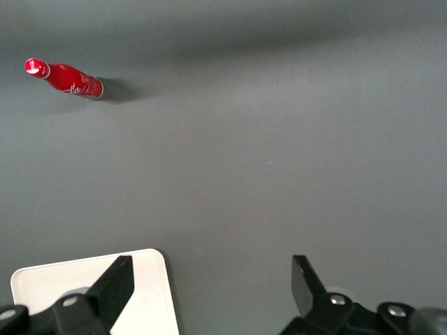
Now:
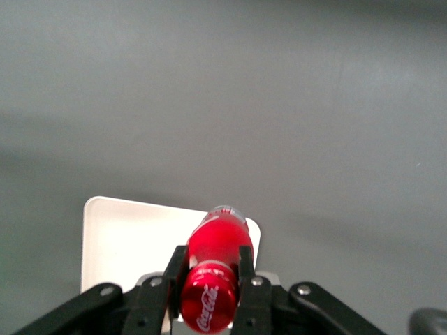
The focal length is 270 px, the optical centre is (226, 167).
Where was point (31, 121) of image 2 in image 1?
out of view
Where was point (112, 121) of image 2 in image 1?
[14, 202]
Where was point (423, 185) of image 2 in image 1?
[279, 179]
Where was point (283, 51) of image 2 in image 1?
[129, 110]
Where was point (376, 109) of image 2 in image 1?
[217, 131]
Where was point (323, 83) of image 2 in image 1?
[168, 125]
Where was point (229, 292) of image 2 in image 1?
moved
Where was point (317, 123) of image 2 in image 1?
[175, 156]
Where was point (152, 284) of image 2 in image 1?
on the gripper
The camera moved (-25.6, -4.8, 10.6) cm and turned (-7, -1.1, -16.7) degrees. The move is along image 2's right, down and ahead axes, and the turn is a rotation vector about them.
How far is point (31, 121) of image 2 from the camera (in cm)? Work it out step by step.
In image 1: out of view, so can't triangulate
Estimated depth ≈ 54.5 cm
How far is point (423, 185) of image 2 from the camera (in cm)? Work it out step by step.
In image 1: (279, 179)
Lens distortion: small
Corrected for the turn = (279, 179) rotated by (7, 1.1, 16.7) degrees = (283, 162)
Shift in x = 283 − 423 = -140 px
Pixels from centre = 283 − 226 = 57 px
Depth = (focal length × move right − pixels from centre × move ahead) ÷ shift = (270 × (-25.6) − 57 × 10.6) ÷ (-140) = (-6912 − 604.2) ÷ (-140) = -7516.2 ÷ (-140) = 53.7 cm
